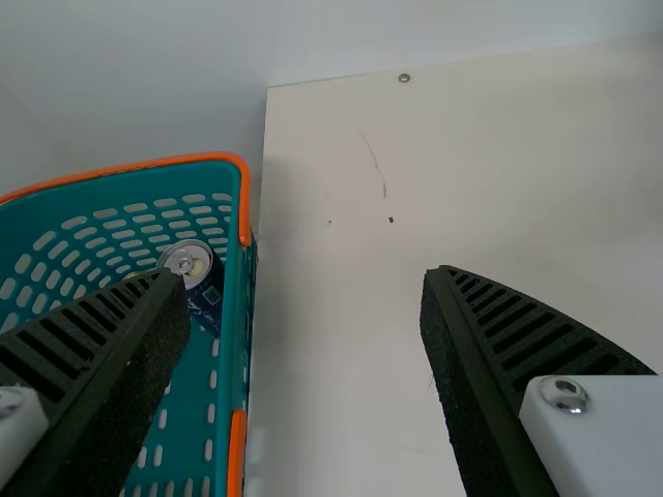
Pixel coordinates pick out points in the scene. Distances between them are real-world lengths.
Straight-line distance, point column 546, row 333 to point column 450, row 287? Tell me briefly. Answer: Roughly 2.8 centimeters.
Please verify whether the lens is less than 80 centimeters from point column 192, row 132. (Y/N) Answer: Y
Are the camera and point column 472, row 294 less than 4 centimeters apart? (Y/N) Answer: N
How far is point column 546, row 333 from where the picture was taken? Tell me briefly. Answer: Depth: 8.4 centimeters.
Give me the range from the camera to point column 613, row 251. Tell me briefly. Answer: 33.8 centimeters, roughly.
